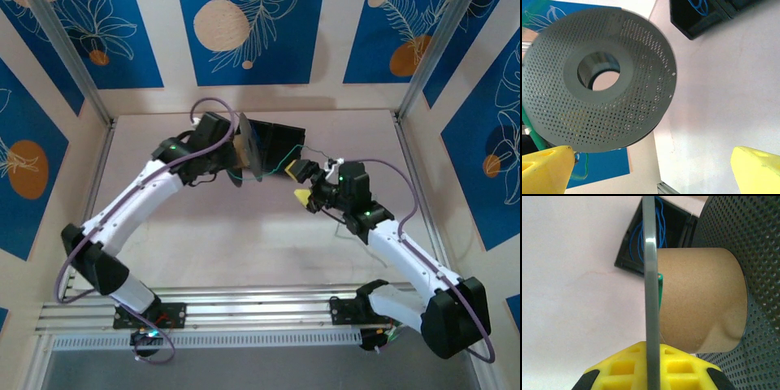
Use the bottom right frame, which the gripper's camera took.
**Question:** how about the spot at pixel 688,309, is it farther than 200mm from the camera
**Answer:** No

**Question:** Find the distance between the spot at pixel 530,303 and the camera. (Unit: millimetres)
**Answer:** Roughly 305mm

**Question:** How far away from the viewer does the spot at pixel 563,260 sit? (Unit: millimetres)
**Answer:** Roughly 340mm

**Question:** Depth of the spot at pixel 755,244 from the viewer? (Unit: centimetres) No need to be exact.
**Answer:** Roughly 10cm

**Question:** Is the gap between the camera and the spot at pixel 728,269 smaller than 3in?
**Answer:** No

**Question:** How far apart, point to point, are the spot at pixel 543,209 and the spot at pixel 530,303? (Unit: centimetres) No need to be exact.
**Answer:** Roughly 21cm

